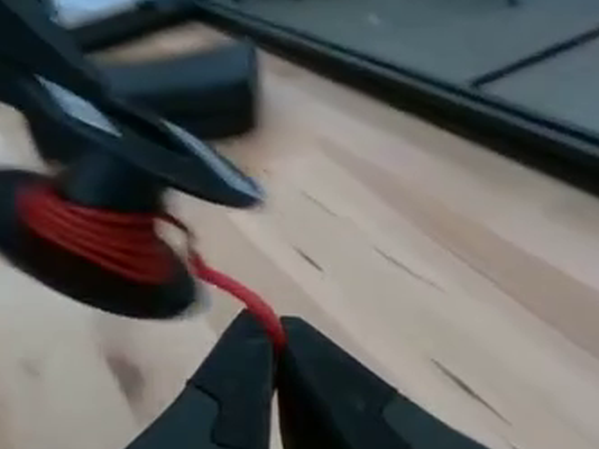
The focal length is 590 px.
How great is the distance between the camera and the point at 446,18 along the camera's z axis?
2.728 metres

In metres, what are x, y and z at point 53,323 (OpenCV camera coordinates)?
(-0.113, 0.045, 0.253)

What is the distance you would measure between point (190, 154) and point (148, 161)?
11mm

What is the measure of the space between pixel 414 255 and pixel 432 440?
0.207 metres

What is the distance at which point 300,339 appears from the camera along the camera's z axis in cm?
9.2

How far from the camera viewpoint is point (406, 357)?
8.68 inches

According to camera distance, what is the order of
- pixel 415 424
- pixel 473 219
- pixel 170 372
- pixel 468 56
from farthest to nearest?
1. pixel 468 56
2. pixel 473 219
3. pixel 170 372
4. pixel 415 424

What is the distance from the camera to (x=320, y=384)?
77 mm

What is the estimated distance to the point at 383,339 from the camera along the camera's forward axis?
22.8 cm

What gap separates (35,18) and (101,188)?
1.60 inches

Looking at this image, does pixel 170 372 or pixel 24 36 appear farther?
pixel 170 372

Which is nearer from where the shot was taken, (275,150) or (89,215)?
(89,215)

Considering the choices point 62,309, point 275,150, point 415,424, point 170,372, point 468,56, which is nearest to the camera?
point 415,424

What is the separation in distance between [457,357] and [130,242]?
0.136 metres

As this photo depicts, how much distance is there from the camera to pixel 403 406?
7.2 cm

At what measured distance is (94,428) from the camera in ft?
0.673

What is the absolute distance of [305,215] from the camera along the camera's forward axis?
0.301 meters

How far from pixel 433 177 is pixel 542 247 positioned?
0.072 m

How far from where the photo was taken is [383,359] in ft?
0.723

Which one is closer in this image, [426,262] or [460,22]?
[426,262]

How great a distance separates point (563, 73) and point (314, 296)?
216.1cm

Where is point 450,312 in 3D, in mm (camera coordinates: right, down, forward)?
(57, 35, 236)

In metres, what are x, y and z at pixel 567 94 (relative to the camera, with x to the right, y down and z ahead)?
(0.847, -0.416, 2.011)
